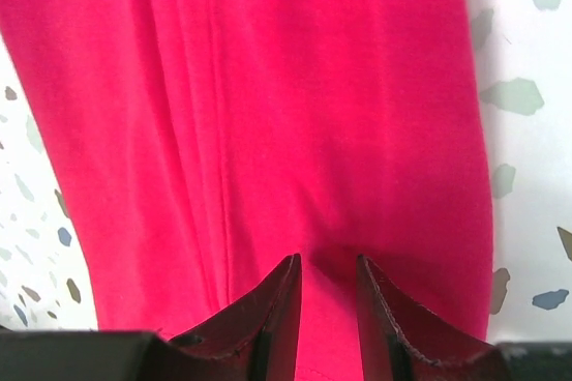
Q: How much left-right adjustment before the fingers are lined up with the cloth at (238, 116)?
A) right: 1.3 inches
B) left: 1.3 inches
A: B) left: 1.3 inches
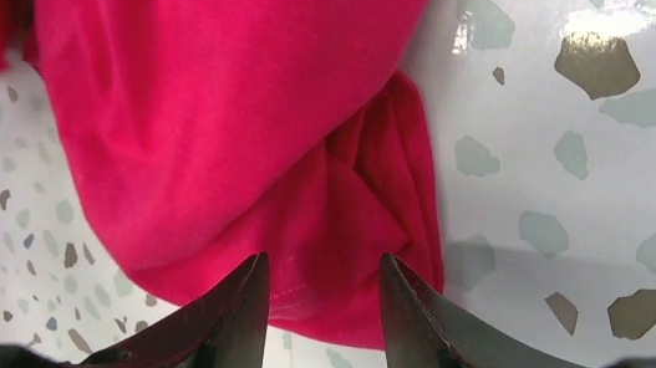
Q: How much left-right adjustment before the fingers are lined up with the cloth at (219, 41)?
A) left: 1.1 inches
B) right: 1.1 inches
A: A) left: 1.1 inches
